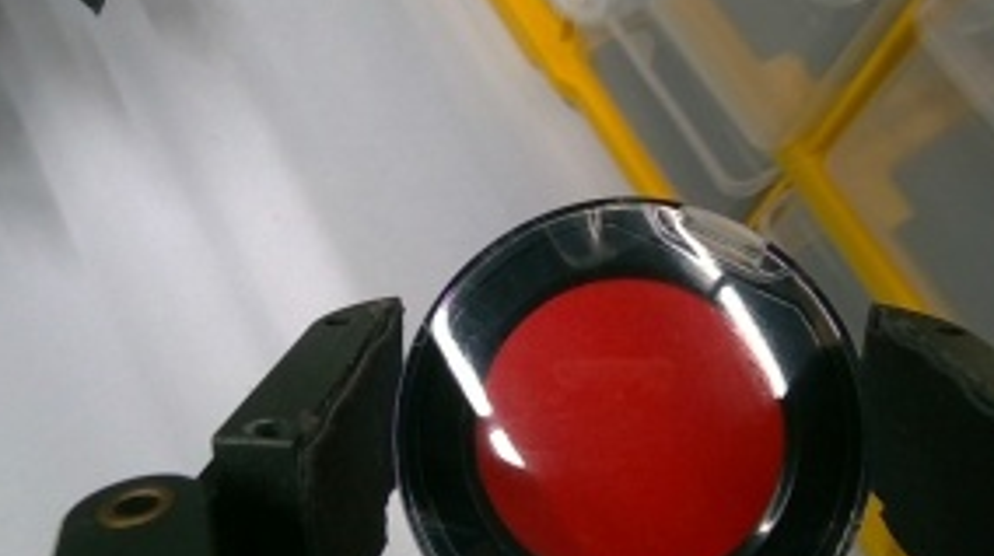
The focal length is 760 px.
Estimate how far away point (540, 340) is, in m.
0.084
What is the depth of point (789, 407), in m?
0.084
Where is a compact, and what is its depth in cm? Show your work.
Position in the image: (631, 473)
Endpoints: (397, 440), (859, 440)
Span in the image = 859 − 397 = 462 px
Actual span ≈ 5.1 cm
Depth = focal length × actual span / span in the image = 760 × 5.1 / 462 = 8.4 cm
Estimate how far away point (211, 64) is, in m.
0.348
